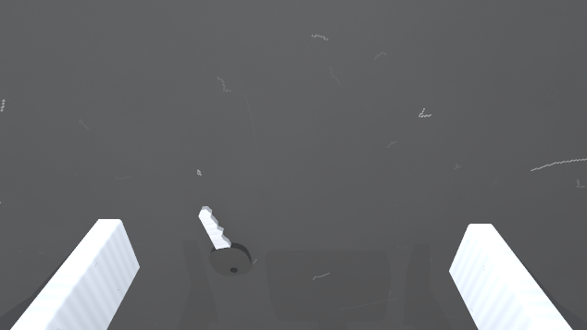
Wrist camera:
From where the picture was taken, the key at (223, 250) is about 5.9 in away.
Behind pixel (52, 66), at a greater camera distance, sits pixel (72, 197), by 1.2 in.
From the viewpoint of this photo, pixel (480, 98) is 4.4 in away.
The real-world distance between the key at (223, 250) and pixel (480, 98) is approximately 5.0 in.
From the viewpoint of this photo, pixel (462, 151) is 4.9 in away.
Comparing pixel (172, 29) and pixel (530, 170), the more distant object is pixel (530, 170).
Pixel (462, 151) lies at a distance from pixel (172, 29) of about 4.6 in.
